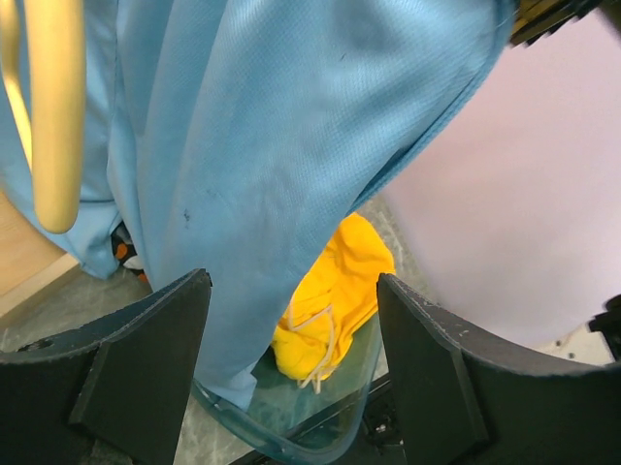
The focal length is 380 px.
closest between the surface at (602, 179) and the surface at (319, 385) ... the surface at (319, 385)
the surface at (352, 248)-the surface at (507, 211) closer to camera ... the surface at (352, 248)
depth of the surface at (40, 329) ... 39.0 cm
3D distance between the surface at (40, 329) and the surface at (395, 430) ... 48.7 cm
